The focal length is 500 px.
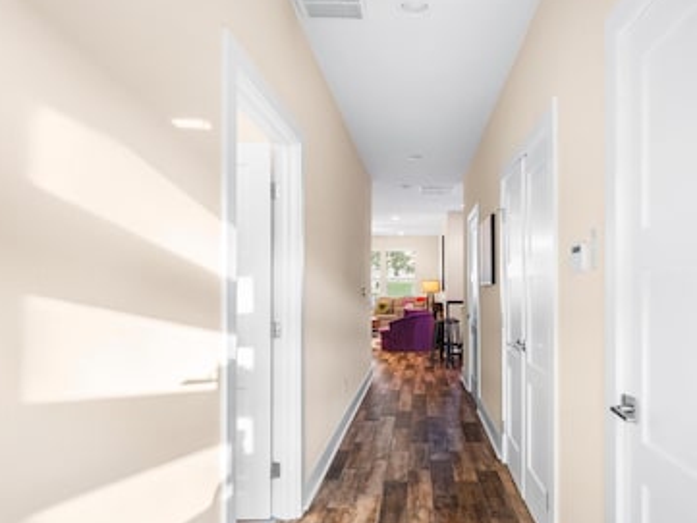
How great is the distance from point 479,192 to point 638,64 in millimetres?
3626

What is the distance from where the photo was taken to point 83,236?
106 cm

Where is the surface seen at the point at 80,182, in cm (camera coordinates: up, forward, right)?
(15, 105, -50)

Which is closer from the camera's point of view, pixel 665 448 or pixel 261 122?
pixel 665 448

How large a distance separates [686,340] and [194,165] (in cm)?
139

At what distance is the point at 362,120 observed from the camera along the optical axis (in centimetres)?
440

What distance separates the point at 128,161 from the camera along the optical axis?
1.21 m

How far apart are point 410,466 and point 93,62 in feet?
10.3

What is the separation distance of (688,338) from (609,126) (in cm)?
71

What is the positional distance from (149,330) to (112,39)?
0.65 metres

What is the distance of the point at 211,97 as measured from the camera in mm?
1651

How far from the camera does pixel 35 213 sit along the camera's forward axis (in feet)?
3.08

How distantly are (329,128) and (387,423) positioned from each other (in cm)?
266

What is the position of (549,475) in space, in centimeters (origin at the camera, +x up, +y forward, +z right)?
(-101, 220, 95)

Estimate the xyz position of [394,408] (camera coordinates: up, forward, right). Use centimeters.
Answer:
(-153, 513, 51)

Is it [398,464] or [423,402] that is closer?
[398,464]

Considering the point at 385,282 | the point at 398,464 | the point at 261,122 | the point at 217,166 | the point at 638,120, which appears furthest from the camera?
the point at 385,282

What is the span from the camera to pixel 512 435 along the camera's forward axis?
3.20 metres

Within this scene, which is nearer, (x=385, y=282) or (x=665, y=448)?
(x=665, y=448)

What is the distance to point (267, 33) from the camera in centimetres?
223

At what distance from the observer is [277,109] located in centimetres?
235

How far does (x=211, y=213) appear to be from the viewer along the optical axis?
5.40 feet

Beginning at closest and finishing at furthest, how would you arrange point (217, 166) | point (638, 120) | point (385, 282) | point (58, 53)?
point (58, 53)
point (638, 120)
point (217, 166)
point (385, 282)
